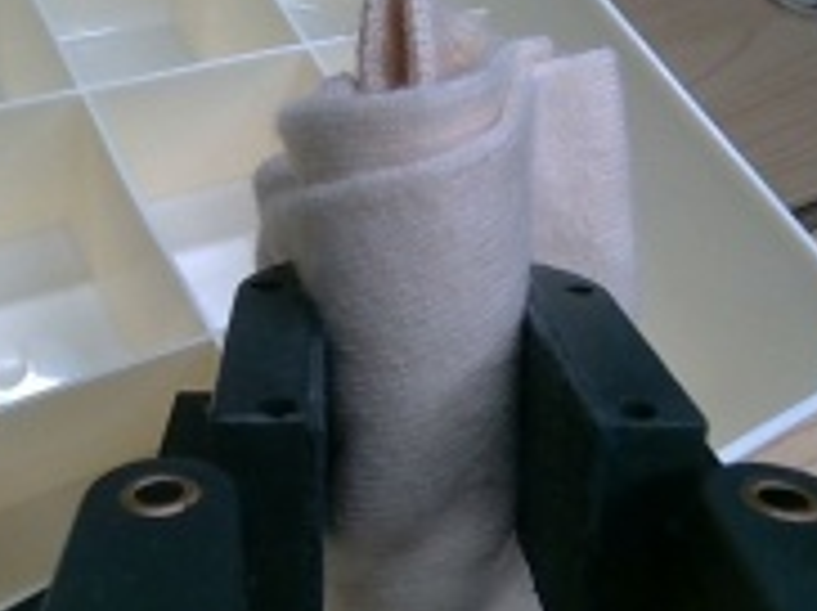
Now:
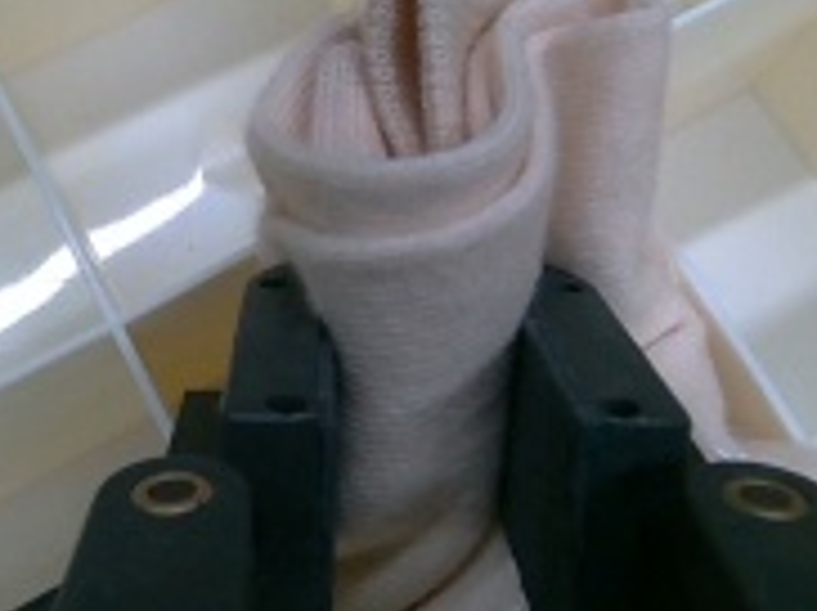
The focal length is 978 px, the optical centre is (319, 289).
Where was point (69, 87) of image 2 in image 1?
out of view
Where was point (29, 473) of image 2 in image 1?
out of view
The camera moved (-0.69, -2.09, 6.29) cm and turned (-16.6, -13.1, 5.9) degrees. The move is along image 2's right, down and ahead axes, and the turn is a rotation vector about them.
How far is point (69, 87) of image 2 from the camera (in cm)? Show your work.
In image 1: out of view, so can't triangulate
Depth ≈ 16.3 cm
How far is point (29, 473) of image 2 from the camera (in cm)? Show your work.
In image 1: out of view, so can't triangulate
Depth ≈ 14.0 cm
